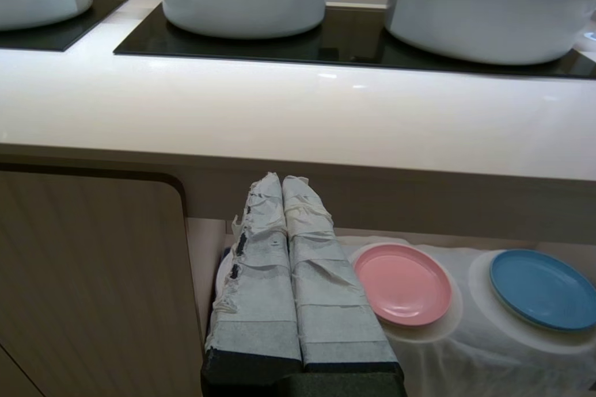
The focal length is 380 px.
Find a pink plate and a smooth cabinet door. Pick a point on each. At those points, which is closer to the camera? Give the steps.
Pink plate: at (402, 285), depth ≈ 80.0 cm
Smooth cabinet door: at (31, 282), depth ≈ 58.9 cm
Comparison: 58.9 < 80.0
Closer to the camera: smooth cabinet door
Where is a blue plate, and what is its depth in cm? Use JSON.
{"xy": [546, 287], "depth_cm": 80.1}
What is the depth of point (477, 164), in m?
0.413
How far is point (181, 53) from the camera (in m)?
0.628
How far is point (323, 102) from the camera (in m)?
0.515
